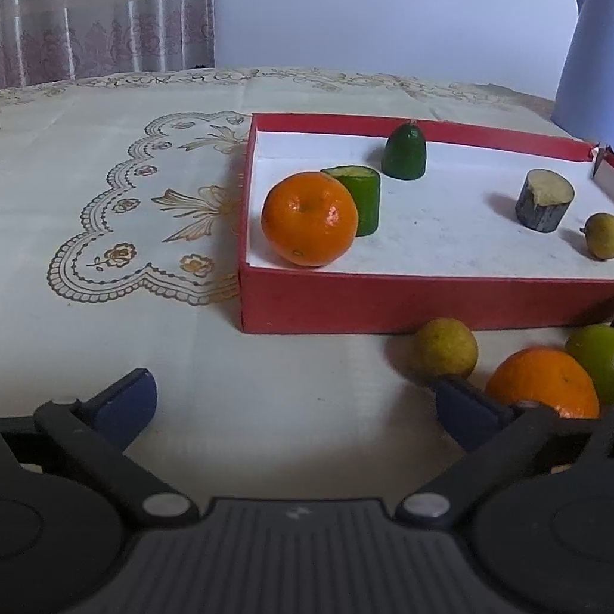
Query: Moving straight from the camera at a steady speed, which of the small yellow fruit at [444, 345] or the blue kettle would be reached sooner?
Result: The small yellow fruit
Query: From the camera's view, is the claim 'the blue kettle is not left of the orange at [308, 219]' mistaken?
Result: No
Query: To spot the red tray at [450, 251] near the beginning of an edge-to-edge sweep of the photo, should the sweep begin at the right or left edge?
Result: Right
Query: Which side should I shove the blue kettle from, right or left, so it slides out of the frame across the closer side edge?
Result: Left
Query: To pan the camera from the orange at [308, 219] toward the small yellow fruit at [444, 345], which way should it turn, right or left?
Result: Right
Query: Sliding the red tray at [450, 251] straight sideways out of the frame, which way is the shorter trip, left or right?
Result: Right
